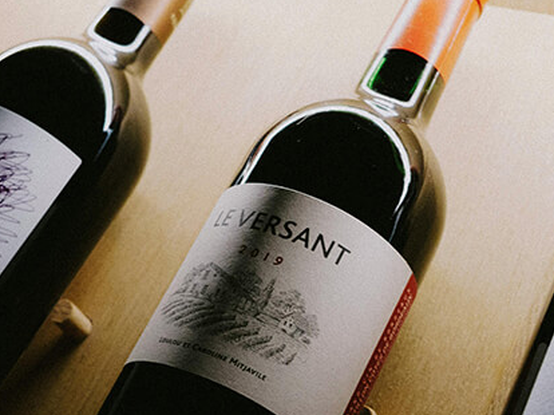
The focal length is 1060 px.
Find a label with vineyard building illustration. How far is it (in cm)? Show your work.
Location: (284, 309)
Edge pixels: (181, 268), (387, 348)
Size in pixels = √((387 - 181)² + (348 - 268)²) = 221 px
Real size ≈ 7.4 cm
Depth = focal length · real size / size in pixels = 1060 · 7.4 / 221 = 35.5 cm
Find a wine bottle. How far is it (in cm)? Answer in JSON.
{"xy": [236, 398], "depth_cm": 34.6}
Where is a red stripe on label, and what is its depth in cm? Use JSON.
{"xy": [371, 372], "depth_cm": 37.9}
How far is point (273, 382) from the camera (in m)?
0.340
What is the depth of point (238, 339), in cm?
34.5
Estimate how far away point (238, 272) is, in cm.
35.7
